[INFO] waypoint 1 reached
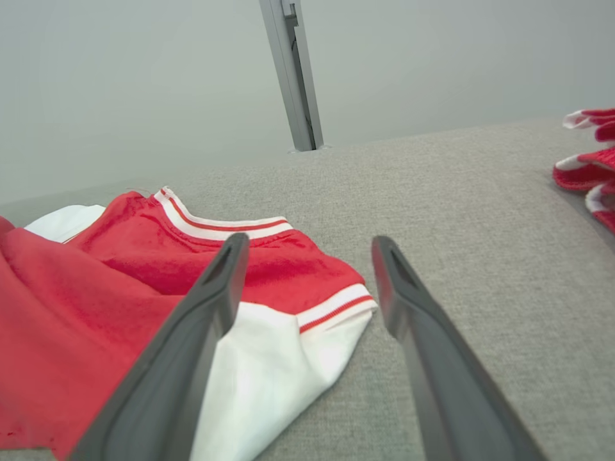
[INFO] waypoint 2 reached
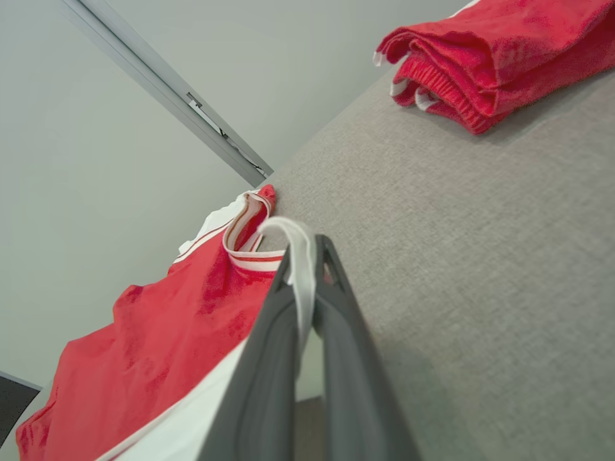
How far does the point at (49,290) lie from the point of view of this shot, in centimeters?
The camera is 81.0 cm from the point at (49,290).
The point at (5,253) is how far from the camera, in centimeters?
It's about 74.4 cm away.
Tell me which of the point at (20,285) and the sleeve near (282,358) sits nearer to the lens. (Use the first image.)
Pretty sure it's the sleeve near (282,358).
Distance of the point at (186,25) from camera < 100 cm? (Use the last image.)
yes
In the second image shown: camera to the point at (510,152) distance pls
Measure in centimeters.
Roughly 17.1 cm.
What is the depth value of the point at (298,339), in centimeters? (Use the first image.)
The point at (298,339) sits about 14.3 cm away.
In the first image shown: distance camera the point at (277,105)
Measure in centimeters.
63.1 cm.
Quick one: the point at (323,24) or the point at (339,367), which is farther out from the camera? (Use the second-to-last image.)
The point at (323,24) is the more distant one.
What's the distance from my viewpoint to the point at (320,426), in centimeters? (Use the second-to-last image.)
Roughly 13.2 cm from the viewpoint.
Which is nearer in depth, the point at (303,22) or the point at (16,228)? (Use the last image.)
Going with the point at (303,22).
